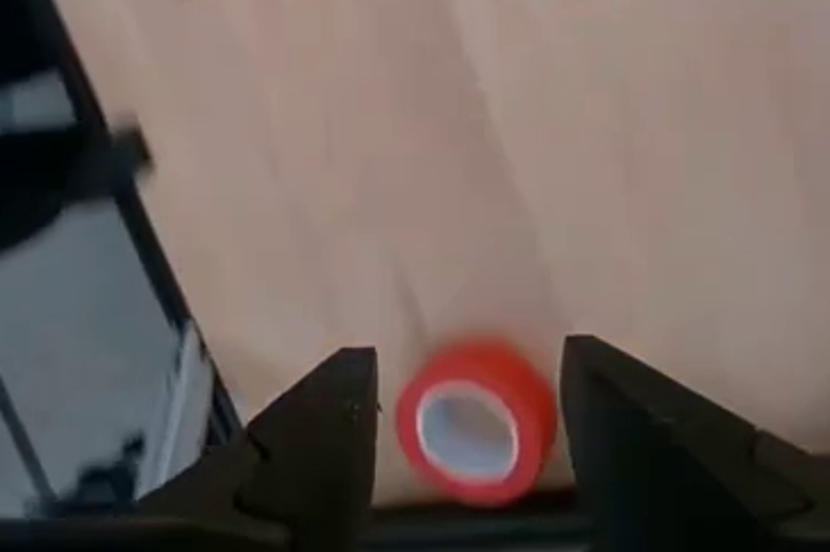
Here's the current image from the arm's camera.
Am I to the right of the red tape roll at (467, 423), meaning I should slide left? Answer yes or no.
no
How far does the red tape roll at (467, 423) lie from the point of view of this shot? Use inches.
approx. 11.3 inches
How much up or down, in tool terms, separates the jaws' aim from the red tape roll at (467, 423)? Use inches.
down: 4.3 inches
